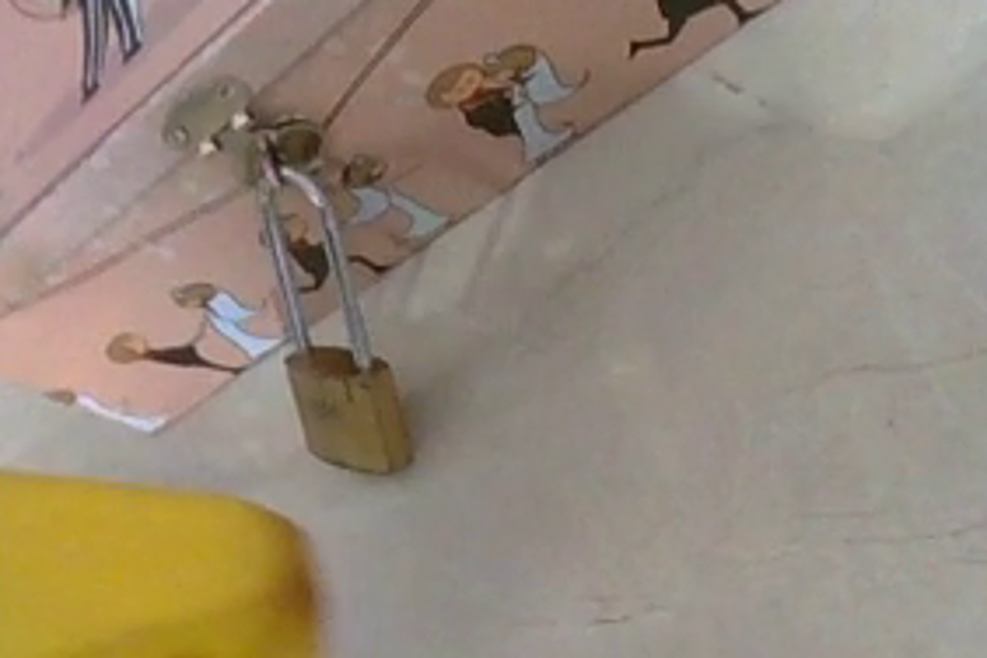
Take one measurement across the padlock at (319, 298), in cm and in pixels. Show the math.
Real size ≈ 7.7 cm
Edge pixels: (274, 140), (368, 470)
Size in pixels = √((368 - 274)² + (470 - 140)²) = 343 px
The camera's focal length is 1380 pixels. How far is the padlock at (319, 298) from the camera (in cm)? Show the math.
Depth = focal length × real size / size in pixels = 1380 × 7.7 / 343 = 31.0 cm
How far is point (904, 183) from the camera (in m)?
0.252
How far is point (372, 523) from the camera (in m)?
0.327
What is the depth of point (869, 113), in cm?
26.1
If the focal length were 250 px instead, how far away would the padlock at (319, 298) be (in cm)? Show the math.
Depth = focal length × real size / size in pixels = 250 × 7.7 / 343 = 5.6 cm
